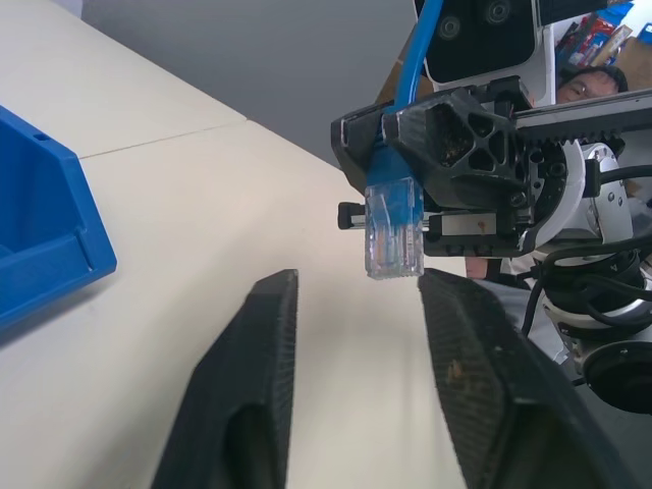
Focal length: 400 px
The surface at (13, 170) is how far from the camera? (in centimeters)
23.1 centimeters

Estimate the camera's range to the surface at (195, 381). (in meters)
0.068 meters

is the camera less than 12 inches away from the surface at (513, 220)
yes

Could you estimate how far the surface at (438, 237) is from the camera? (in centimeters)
15.2 centimeters

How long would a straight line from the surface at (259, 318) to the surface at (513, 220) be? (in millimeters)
102 millimeters

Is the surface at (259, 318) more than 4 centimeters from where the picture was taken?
yes

